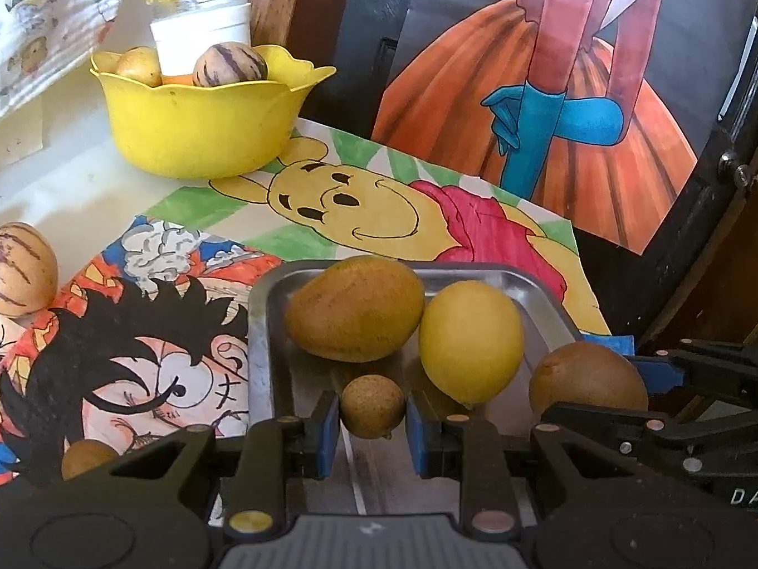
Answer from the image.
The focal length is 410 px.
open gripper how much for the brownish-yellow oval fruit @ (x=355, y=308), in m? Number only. 0.067
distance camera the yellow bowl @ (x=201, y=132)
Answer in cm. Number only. 26.7
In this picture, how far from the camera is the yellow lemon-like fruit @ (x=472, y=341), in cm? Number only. 18.7
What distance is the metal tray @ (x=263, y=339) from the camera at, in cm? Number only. 20.4
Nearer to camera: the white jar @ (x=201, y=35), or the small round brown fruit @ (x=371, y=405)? small round brown fruit
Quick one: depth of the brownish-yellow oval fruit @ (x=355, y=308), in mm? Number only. 193
